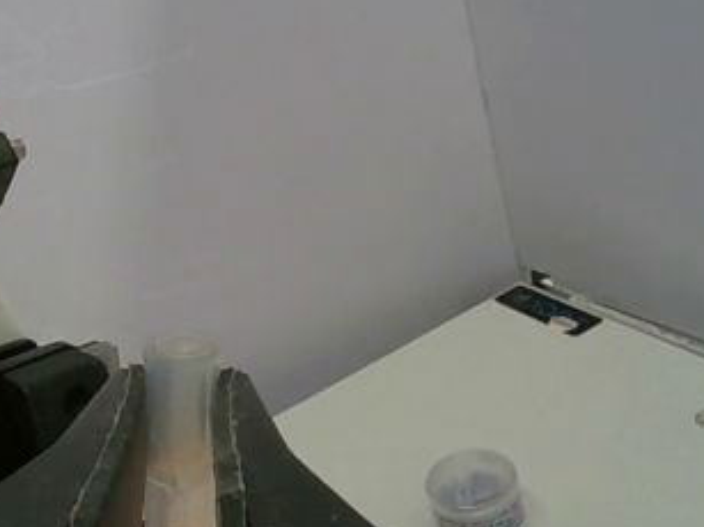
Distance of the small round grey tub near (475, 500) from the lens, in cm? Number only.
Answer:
57.9
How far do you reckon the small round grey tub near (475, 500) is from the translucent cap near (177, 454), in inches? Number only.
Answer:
18.3
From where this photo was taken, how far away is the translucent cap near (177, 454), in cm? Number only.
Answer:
14.2
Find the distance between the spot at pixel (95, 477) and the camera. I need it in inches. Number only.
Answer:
3.7
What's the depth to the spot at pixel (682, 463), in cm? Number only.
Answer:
63.8
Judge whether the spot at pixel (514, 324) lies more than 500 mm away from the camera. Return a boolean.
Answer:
true
